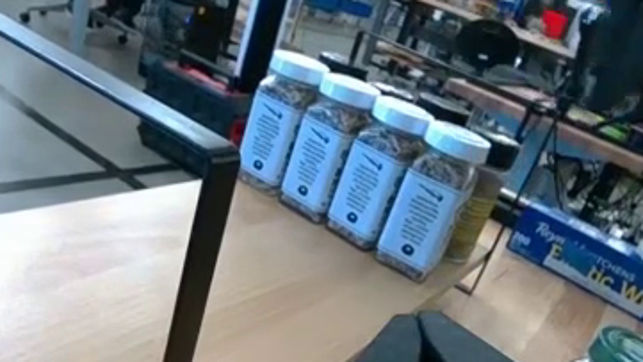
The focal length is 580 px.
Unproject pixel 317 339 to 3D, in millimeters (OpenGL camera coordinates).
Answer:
(-2, -91, -324)

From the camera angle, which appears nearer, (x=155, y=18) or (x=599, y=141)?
(x=599, y=141)

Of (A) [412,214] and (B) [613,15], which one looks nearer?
(B) [613,15]

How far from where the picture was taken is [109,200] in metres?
0.383

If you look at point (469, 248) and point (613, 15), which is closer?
point (613, 15)

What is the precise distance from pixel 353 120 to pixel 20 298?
24.2cm

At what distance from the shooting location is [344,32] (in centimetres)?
413.4

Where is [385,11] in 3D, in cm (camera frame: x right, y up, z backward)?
(41.7, 107.1, -377.8)

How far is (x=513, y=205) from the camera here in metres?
0.716

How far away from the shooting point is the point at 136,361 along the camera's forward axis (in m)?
0.265

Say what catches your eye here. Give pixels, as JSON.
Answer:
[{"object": "black end hoop", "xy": [203, 296]}]

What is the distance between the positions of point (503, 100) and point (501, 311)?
1.811m

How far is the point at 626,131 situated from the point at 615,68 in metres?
2.175

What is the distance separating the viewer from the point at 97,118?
281.5 centimetres

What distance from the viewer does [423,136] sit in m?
0.406

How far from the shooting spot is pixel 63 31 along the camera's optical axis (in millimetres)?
3725

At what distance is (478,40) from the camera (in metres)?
3.385

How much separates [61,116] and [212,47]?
3.735 ft
